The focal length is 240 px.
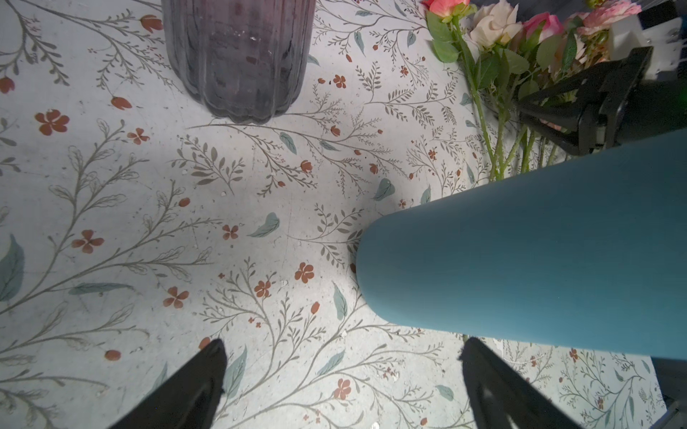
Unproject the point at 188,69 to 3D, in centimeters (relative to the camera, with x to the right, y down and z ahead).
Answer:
(-10.6, -9.3, 16.5)

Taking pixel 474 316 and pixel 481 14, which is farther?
pixel 481 14

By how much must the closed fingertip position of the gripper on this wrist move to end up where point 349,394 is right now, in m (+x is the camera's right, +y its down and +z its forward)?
(0.005, 0.090, 0.106)

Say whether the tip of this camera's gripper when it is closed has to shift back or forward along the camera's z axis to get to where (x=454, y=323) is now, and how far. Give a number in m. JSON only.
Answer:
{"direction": "forward", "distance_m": 0.051}

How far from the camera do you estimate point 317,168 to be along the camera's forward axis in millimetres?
234

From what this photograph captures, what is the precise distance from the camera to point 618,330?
0.282ft

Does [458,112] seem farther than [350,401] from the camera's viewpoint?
Yes

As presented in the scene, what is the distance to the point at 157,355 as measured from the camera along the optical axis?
15.6cm

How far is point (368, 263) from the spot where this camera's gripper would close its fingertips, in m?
0.108

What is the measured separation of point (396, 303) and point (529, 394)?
0.113m

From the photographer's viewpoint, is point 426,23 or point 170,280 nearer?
point 170,280

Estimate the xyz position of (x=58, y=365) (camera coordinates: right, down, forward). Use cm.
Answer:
(-16.2, 8.0, 13.6)

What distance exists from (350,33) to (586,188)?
0.294 m

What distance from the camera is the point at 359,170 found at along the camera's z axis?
0.837ft

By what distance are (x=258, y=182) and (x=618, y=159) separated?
0.211m

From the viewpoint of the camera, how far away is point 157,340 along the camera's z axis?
15.7 centimetres

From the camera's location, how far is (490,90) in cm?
38.1

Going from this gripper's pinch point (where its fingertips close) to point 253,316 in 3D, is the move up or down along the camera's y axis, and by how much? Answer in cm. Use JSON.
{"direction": "down", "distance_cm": 2.3}

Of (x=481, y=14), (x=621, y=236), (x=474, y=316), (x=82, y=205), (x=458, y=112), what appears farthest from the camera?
(x=481, y=14)

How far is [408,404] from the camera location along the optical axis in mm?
221

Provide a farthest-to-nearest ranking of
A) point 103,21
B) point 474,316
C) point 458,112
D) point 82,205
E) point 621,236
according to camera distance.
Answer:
point 458,112 → point 103,21 → point 82,205 → point 474,316 → point 621,236

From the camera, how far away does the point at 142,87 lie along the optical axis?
185 millimetres

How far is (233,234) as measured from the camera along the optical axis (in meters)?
0.190

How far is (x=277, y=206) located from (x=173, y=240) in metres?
0.078

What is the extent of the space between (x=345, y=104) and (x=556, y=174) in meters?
0.209

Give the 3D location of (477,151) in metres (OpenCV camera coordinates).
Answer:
(0.198, -0.087, 0.354)

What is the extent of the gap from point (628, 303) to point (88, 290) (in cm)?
26.2
